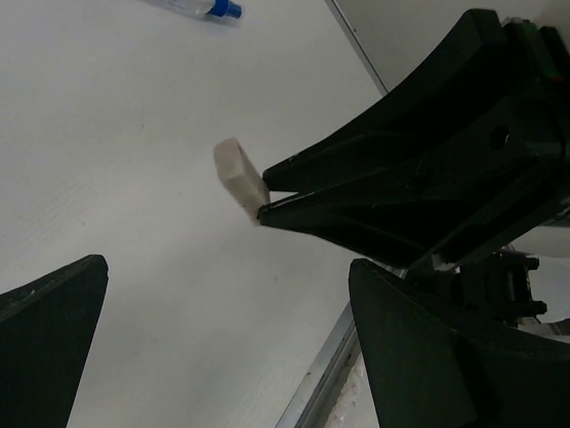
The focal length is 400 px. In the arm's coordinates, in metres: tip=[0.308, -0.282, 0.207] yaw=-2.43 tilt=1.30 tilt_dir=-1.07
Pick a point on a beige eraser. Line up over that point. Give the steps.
Beige eraser: at (240, 179)
Spot straight below the gripper: (79, 311)
Gap right in the picture ≈ 0.011 m
Gap up in the picture ≈ 0.040 m
Picture right, in the arm's axes = (cos(yaw), sin(yaw)) = (cos(-2.43), sin(-2.43)) = (-0.757, -0.653)
Picture up, in the arm's axes = (-sin(yaw), cos(yaw)) = (0.653, -0.757)
Move = gap right · picture right + gap up · picture up = 0.011 · (-0.757, -0.653) + 0.040 · (0.653, -0.757) = (0.018, -0.037) m
New position = tip + move = (0.308, -0.282) + (0.018, -0.037) = (0.326, -0.319) m
Length of the move = √(0.018² + (-0.037)²) = 0.041 m
Lined up before moving (within 0.02 m)? 0.041 ≥ 0.02, so no
